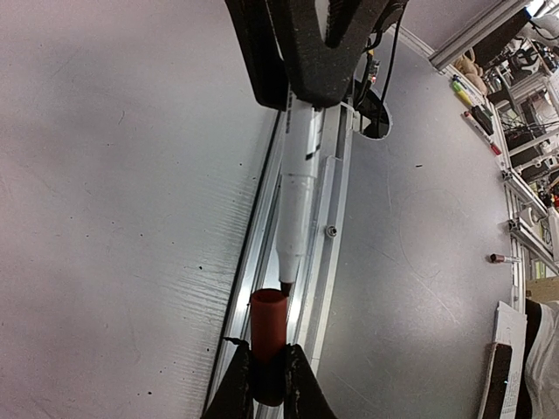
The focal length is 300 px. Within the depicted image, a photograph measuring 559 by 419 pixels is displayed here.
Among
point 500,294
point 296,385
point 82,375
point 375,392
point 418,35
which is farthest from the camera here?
point 418,35

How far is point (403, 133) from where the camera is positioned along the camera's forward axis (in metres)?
0.396

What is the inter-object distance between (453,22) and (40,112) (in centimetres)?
70.3

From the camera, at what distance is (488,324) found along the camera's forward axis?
36.4 centimetres

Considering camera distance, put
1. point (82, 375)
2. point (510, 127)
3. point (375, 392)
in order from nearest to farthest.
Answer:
point (82, 375) < point (375, 392) < point (510, 127)

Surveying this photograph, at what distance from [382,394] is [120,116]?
0.389 meters

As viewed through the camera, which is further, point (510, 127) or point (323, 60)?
point (510, 127)

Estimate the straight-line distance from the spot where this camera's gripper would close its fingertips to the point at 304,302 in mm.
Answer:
169

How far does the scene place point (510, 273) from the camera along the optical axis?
1.427 ft

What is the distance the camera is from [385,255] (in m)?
0.311

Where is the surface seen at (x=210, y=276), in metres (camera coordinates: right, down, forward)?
(-0.052, 0.061, 0.243)

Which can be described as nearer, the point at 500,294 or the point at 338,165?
the point at 338,165

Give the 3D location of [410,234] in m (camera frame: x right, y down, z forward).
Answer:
(0.169, 0.037, 0.337)

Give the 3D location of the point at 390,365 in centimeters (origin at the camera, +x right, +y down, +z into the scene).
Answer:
(12.8, 17.4, 27.2)

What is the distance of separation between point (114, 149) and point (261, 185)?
0.471ft

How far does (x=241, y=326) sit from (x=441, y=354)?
10.60 inches

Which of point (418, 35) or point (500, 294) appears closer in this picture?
point (500, 294)

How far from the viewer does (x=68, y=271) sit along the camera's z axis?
0.196 m

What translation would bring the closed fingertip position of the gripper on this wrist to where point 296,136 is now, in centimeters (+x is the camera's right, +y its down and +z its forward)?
(0.6, -6.9, -1.9)

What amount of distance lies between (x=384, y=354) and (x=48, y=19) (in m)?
0.552

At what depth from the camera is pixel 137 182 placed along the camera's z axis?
0.791ft

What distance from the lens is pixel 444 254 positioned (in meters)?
0.356

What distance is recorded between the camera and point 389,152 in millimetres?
367

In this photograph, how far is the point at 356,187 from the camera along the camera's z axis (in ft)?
1.060

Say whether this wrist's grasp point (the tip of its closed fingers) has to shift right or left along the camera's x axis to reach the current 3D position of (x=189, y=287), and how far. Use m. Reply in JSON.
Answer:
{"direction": "left", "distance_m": 0.069}

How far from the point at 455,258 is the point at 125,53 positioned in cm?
49.7

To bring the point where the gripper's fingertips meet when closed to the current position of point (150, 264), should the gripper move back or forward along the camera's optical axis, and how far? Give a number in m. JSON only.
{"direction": "forward", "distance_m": 0.133}
